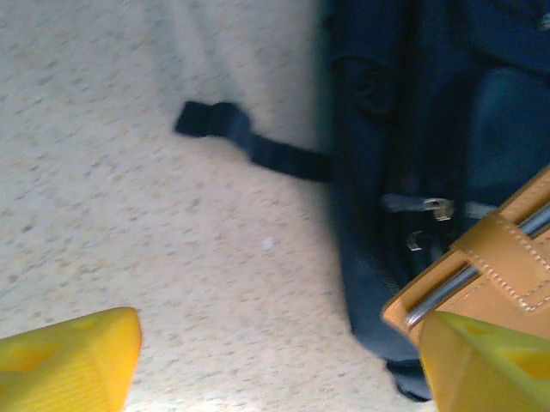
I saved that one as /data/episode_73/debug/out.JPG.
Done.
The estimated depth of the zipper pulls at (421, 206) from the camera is 219 millimetres.
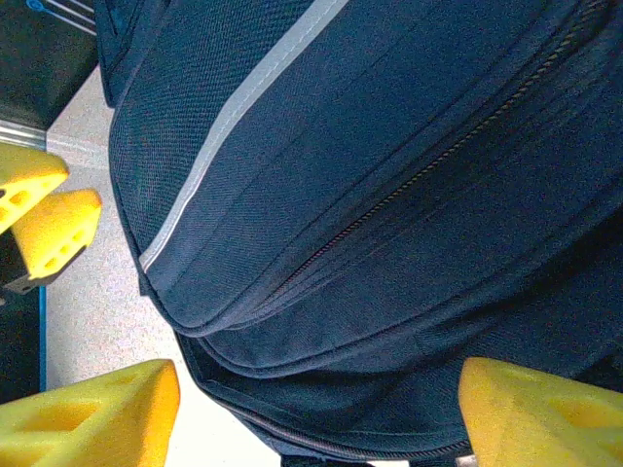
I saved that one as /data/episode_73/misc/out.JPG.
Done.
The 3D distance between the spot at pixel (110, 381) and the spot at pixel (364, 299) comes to 87 millimetres.
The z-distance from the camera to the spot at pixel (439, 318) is 126 millimetres.
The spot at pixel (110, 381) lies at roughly 78 millimetres from the camera.
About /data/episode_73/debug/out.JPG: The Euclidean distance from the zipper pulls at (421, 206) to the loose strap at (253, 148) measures 123 millimetres.
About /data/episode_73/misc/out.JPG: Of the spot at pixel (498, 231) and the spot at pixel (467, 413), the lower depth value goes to the spot at pixel (467, 413).
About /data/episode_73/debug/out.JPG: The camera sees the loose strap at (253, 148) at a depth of 247 millimetres.
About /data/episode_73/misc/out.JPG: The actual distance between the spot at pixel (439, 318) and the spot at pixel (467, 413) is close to 39 millimetres.
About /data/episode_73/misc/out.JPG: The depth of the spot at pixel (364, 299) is 140 millimetres.
